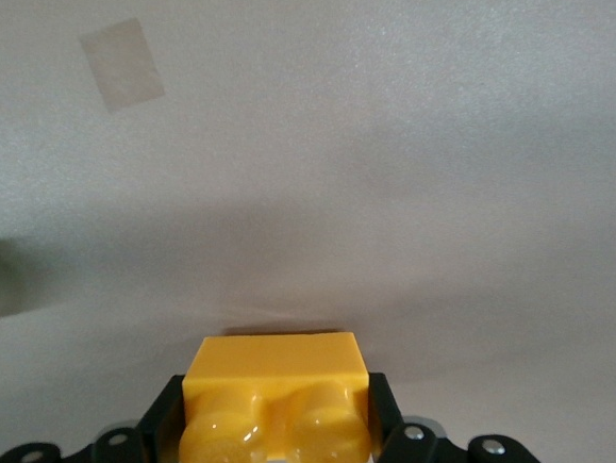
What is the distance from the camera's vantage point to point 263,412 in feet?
0.433

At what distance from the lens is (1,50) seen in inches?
6.03

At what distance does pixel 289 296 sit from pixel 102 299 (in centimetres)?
7.9

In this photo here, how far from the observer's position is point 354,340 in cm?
16.5

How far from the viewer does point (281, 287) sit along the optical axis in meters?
0.175

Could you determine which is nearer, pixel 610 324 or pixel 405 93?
pixel 405 93

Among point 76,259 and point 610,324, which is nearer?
point 76,259

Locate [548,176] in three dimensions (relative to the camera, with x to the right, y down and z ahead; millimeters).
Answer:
(103, -24, 175)

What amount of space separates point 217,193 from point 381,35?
90 millimetres

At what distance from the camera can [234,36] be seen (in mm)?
158

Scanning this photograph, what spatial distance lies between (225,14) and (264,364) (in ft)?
0.430

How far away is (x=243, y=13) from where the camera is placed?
15.7 centimetres

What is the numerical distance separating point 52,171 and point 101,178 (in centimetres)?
1.9

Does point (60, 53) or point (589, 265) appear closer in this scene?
point (60, 53)

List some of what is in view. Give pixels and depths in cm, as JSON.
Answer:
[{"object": "yellow block", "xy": [271, 364], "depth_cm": 14.4}]

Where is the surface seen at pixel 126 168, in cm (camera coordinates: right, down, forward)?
(-7.2, -2.5, 16.3)

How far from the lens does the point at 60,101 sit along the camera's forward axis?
158 mm

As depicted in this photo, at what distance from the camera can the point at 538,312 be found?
0.608ft
